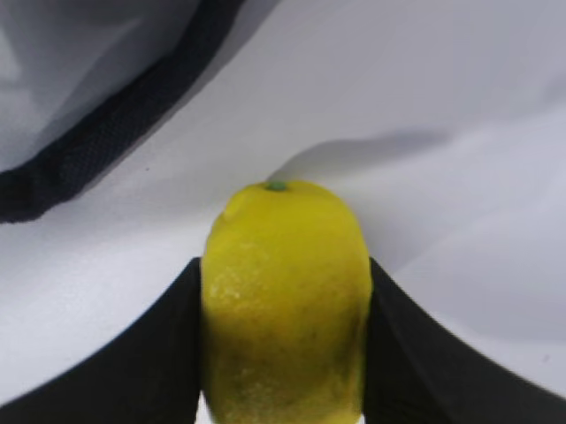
The difference in camera distance, the lemon at (286, 300) minus the spot at pixel (84, 395), is 3.2 cm.
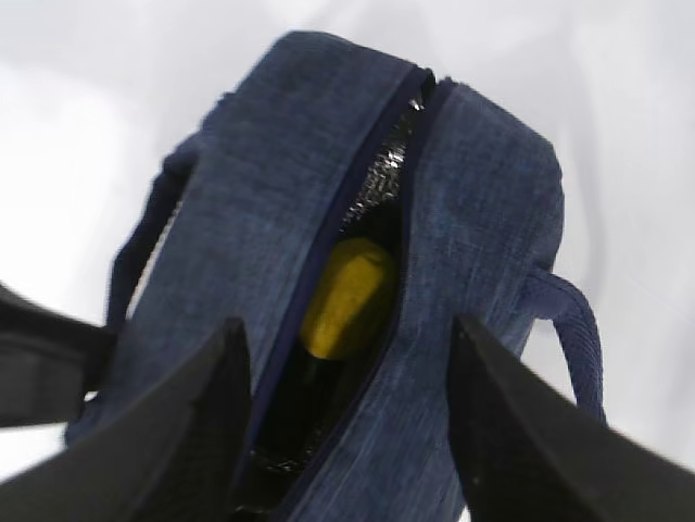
The difference in camera distance, the spot at pixel (480, 82) minus the spot at pixel (128, 454), is 30.0 cm.
